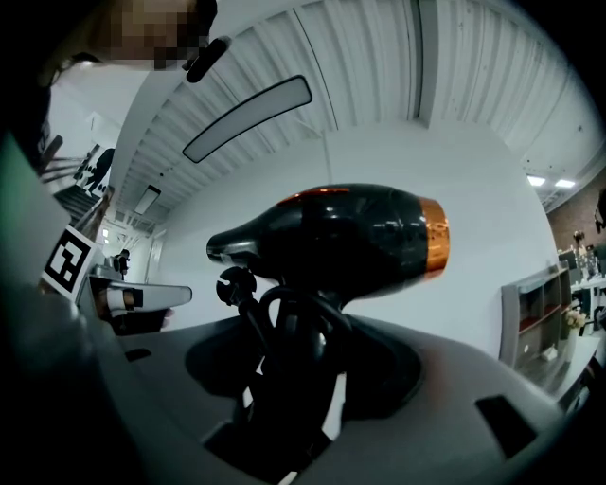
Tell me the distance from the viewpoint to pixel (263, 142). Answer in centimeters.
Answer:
About 132.9 cm.
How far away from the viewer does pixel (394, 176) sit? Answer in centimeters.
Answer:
About 85.4 cm.
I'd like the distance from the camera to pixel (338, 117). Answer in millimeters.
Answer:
About 1085 mm.
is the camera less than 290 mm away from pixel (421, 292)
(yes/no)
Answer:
No.
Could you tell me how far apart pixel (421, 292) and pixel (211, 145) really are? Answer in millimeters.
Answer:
About 1782 mm.
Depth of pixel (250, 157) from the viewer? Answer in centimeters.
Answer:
About 150.7 cm.
